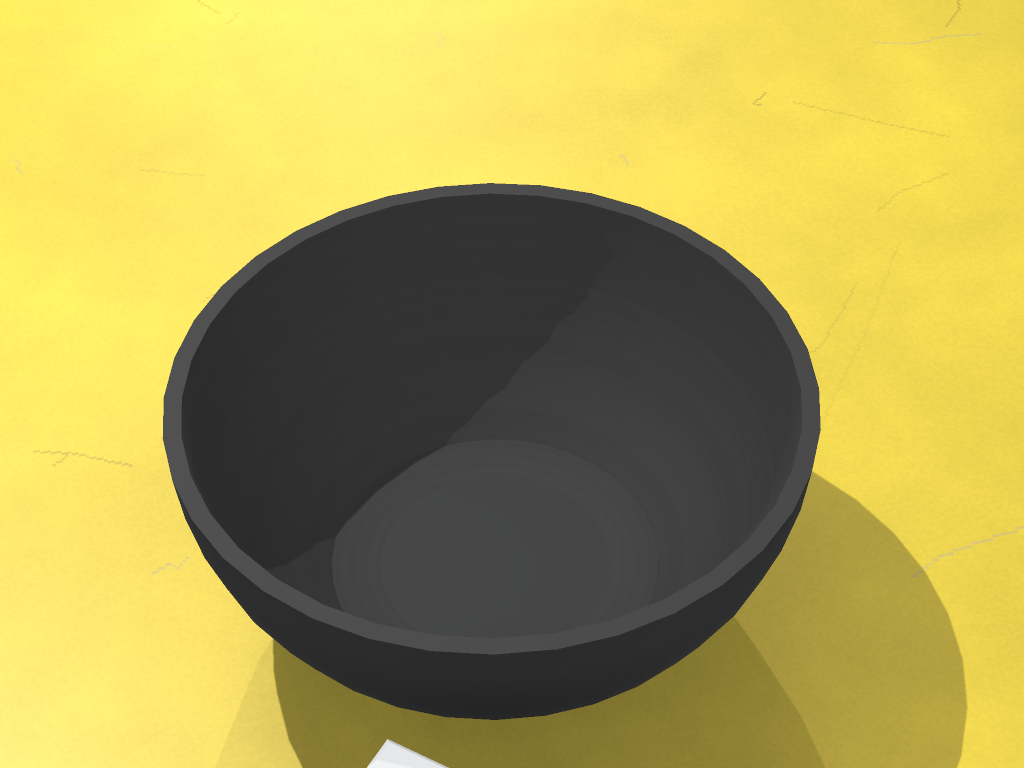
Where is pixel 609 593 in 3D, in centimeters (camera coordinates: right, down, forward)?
(1.7, 3.7, 37.4)

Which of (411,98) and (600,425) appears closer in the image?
(600,425)

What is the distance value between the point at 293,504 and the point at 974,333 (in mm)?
144

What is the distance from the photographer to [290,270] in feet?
1.24

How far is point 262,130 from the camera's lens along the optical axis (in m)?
0.47

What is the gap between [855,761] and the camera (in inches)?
13.90

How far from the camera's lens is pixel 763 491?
361 mm

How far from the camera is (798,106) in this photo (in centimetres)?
47.9

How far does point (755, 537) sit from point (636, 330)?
0.243 feet

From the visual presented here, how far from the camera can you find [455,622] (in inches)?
14.54

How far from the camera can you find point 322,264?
0.38 meters

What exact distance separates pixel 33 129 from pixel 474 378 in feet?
0.45

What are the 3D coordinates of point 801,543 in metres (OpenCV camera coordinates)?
(0.053, 0.029, 0.387)

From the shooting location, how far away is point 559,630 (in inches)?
14.49

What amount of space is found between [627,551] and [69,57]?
199 mm

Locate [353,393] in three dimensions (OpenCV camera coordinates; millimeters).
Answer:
(-29, 2, 392)

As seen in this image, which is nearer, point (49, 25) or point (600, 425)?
point (600, 425)

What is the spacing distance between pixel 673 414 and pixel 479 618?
53 millimetres

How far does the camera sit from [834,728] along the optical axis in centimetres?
35.8

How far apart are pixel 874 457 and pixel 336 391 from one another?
0.337ft
